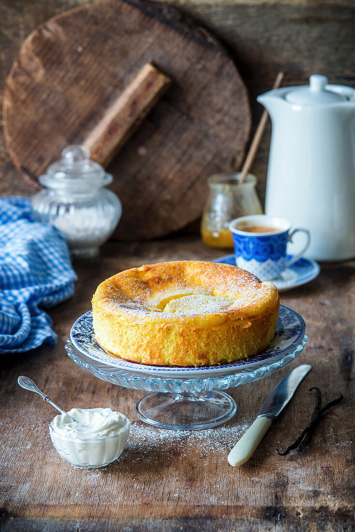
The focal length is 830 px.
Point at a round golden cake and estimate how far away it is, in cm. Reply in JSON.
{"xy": [184, 313], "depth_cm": 75.4}
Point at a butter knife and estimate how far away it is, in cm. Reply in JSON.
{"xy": [267, 415], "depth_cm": 76.5}
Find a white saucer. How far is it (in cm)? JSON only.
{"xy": [289, 274], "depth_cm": 111.2}
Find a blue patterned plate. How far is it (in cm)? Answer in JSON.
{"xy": [269, 356], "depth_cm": 74.0}
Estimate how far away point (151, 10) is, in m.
1.25
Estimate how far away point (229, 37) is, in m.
1.28
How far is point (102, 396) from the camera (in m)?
0.83
